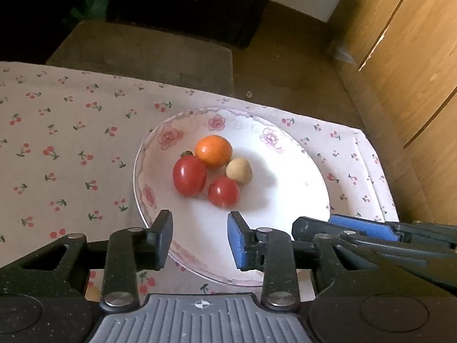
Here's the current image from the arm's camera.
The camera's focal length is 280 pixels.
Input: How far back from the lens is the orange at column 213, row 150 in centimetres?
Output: 25.7 centimeters.
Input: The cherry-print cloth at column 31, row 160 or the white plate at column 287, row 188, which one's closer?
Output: The cherry-print cloth.
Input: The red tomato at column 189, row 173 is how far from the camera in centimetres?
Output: 23.9 centimeters.
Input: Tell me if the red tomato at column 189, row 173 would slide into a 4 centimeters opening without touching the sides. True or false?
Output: True.
